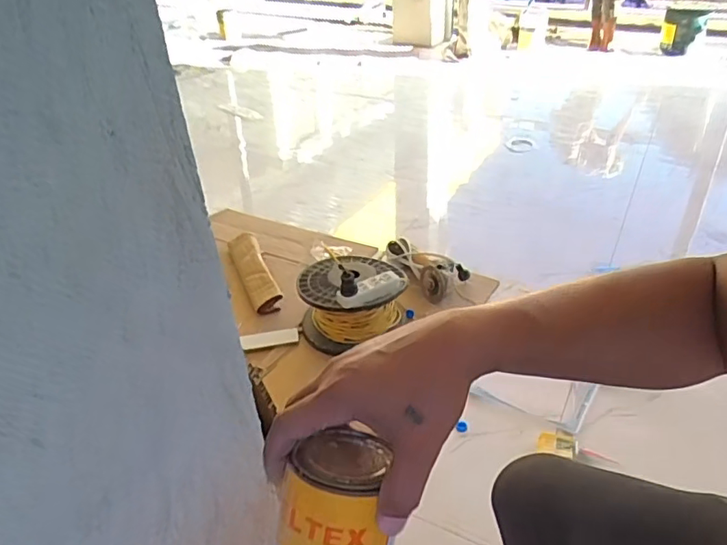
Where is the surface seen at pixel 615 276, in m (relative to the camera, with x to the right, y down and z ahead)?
(0.193, 0.003, 0.401)

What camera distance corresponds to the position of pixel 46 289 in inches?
14.91

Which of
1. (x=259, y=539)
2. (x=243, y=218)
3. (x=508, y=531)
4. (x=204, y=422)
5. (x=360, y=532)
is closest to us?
(x=360, y=532)

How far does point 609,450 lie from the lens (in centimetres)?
101.6

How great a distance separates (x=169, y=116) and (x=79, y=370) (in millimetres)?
200

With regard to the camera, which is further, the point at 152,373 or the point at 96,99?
the point at 152,373

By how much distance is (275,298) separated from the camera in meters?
1.321

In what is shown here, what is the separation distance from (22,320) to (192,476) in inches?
10.26

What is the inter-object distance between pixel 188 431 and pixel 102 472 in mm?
85

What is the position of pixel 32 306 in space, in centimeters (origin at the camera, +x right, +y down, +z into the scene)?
(-21.6, 2.2, 37.3)

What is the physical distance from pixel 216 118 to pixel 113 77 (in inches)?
87.05

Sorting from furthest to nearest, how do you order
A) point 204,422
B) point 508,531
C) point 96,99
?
point 508,531 > point 204,422 > point 96,99

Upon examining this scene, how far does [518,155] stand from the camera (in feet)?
7.014

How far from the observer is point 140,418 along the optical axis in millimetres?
477

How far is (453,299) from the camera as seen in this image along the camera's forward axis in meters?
1.361

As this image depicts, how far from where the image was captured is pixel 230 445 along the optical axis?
1.930 ft

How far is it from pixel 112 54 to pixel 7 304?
0.577ft

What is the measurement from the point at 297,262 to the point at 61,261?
114.3 centimetres

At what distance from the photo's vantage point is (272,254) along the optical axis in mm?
1539

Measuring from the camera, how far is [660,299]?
1.302 ft

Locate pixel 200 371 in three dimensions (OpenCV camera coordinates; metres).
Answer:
(-0.153, 0.093, 0.525)

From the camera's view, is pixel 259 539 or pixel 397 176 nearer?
pixel 259 539

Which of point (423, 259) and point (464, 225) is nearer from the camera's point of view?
point (423, 259)
